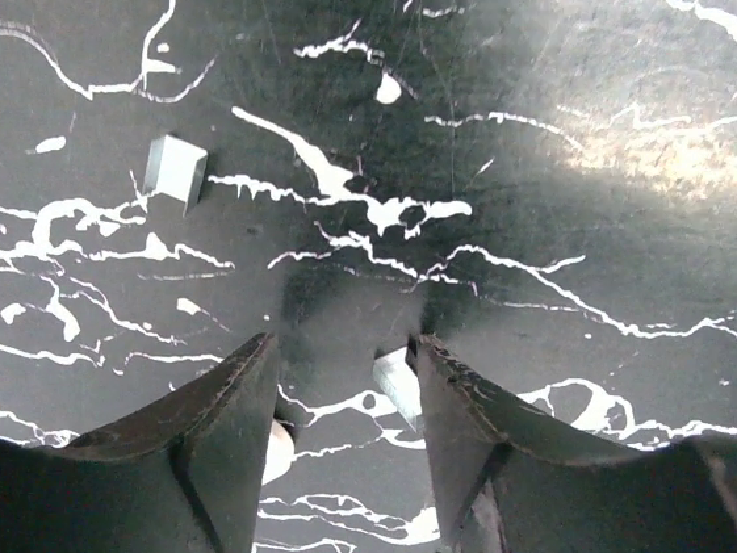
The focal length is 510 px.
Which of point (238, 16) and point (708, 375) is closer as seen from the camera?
point (238, 16)

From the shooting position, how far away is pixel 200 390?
98 mm

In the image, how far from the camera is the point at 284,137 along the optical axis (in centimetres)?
12.9

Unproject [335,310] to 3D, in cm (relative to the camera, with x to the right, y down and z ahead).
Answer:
(-1.0, 1.0, 15.3)

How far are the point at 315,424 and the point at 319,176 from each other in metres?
0.089

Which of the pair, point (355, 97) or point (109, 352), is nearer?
point (355, 97)

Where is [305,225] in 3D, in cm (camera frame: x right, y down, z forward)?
(-1.7, -1.4, 14.0)

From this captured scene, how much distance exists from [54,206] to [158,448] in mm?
114

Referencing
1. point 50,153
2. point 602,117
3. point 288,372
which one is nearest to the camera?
point 602,117

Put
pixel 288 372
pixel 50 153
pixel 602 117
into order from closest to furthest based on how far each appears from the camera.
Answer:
pixel 602 117
pixel 50 153
pixel 288 372

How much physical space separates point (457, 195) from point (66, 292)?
129 mm

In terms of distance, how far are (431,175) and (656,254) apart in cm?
6.0

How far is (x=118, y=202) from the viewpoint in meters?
0.145

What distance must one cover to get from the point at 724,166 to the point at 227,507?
129mm

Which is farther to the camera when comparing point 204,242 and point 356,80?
point 204,242

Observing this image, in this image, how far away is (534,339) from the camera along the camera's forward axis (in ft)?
0.484

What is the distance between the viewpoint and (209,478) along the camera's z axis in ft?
0.263

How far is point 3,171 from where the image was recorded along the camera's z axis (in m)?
0.146

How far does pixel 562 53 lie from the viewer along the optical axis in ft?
0.366

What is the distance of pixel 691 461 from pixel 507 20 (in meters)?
0.100

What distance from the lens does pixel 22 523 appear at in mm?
40

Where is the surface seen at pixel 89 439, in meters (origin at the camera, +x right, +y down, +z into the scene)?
(-0.040, 0.024, 0.072)

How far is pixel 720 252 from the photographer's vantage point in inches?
5.03
